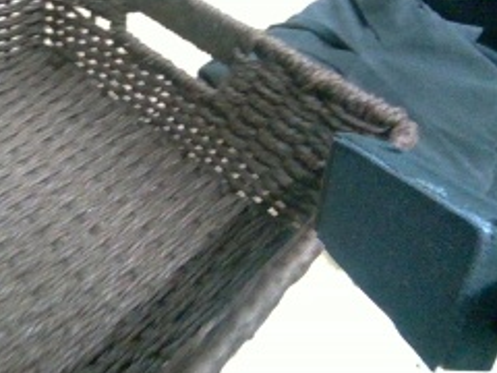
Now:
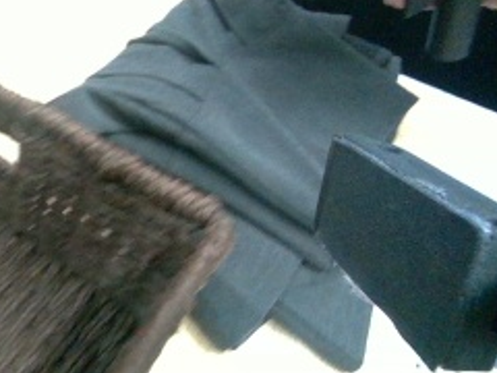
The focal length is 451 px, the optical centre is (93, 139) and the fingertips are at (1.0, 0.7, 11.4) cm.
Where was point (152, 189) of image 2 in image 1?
[352, 98]
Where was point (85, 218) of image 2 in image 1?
[273, 130]
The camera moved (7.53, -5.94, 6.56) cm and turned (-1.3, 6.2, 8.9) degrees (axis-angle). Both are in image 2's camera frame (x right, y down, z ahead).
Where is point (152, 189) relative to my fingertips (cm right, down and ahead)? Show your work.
Match in image 1: (352, 98)
Lens distortion: small
Without the rotation = (352, 98) rotated by (1.3, -6.2, -8.9) degrees = (282, 56)
Disparity in y = 56 - 189 = -133 px
Pixels from centre = 56 - 139 = -83 px
Depth = (focal length × move down - pixels from centre × move ahead) / disparity = (451 × (-5.94) - (-83) × 6.56) / (-133) = (-2678.94 - (-544.48)) / (-133) = -2134.46 / (-133) = 16.0 cm
Right of the camera = (x - centre x) × depth / focal length = (152 - 93) × 16.0 / 451 = 2.1 cm
Down from the camera = (y - centre y) × depth / focal length = (189 - 139) × 16.0 / 451 = 1.8 cm
From the fingertips = (right, down, depth) - fingertips = (2.1, 1.8, 16.0) - (1.0, 0.7, 11.4) = (1.1, 1.1, 4.6) cm
Between the fingers? no
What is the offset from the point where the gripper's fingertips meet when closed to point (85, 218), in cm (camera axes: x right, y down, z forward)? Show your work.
Match in image 1: (273, 130)
Lens distortion: small
Without the rotation = (273, 130) rotated by (1.3, -6.2, -8.9) degrees = (215, 97)
Disparity in x = 215 - 85 = 130 px
Pixels from centre = 215 - 93 = 122 px
Depth = (focal length × move right - pixels from centre × move ahead) / disparity = (451 × 7.53 - 122 × 6.56) / 130 = (3396.03 - 800.32) / 130 = 2595.71 / 130 = 20.0 cm
Right of the camera = (x - centre x) × depth / focal length = (85 - 93) × 20.0 / 451 = -0.4 cm
Down from the camera = (y - centre y) × depth / focal length = (218 - 139) × 20.0 / 451 = 3.5 cm
From the fingertips = (right, down, depth) - fingertips = (-0.4, 3.5, 20.0) - (1.0, 0.7, 11.4) = (-1.4, 2.8, 8.6) cm
Between the fingers? no
